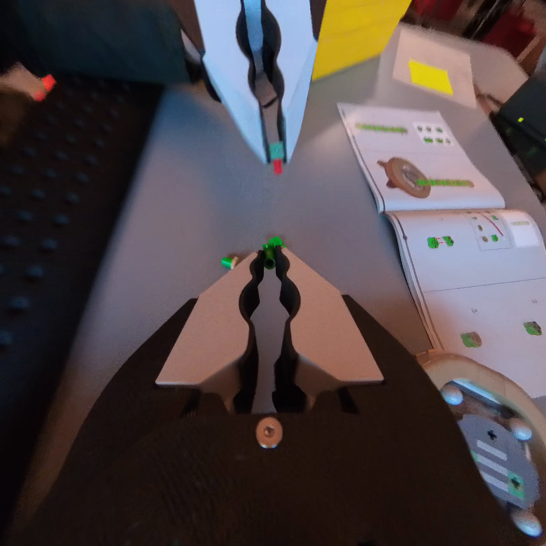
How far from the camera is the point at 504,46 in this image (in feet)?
7.29

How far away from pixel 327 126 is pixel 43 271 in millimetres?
332

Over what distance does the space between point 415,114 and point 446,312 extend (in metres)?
0.32

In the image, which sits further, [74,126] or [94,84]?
[94,84]

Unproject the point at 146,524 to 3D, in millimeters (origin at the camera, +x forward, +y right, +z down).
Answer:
(39, -21, 42)

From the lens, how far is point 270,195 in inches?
9.43

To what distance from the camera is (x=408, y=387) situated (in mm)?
63

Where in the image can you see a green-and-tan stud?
(229, 262)

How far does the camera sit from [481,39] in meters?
2.10

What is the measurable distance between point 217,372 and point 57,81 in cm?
34.1

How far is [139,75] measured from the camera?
0.808 feet

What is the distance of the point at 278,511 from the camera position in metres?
0.04

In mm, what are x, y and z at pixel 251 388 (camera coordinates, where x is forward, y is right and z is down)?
(162, -15, 81)

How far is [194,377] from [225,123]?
0.30 m

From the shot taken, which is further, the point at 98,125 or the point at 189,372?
the point at 98,125

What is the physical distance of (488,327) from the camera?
0.21 meters

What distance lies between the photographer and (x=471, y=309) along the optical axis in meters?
0.22
